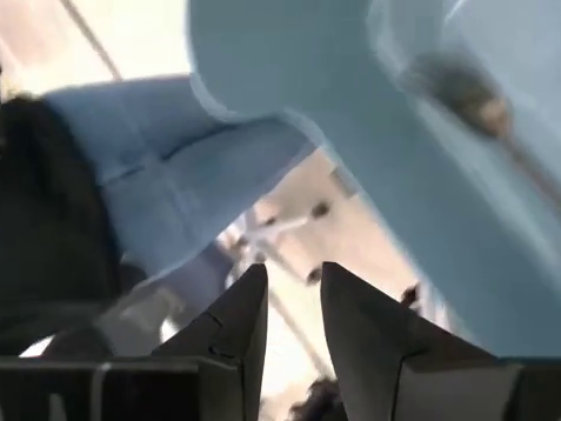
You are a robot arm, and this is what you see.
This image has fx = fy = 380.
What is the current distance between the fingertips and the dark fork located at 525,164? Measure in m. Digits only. 0.156
